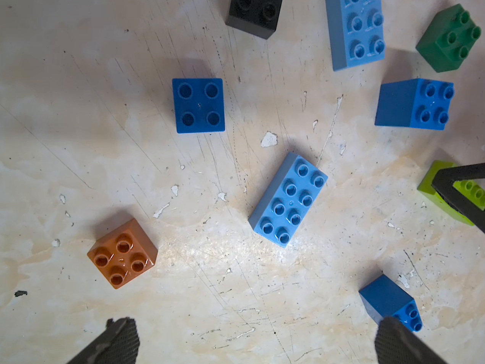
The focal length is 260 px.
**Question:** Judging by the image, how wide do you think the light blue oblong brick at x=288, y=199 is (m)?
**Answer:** 0.035m

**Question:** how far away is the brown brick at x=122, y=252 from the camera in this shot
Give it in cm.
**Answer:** 16.9cm

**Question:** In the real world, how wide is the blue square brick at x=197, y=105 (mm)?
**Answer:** 31mm

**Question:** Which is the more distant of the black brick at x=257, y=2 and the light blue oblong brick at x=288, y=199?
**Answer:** the light blue oblong brick

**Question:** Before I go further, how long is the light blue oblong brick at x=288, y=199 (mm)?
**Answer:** 62mm

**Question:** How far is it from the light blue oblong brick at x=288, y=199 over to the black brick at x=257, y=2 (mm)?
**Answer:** 122mm

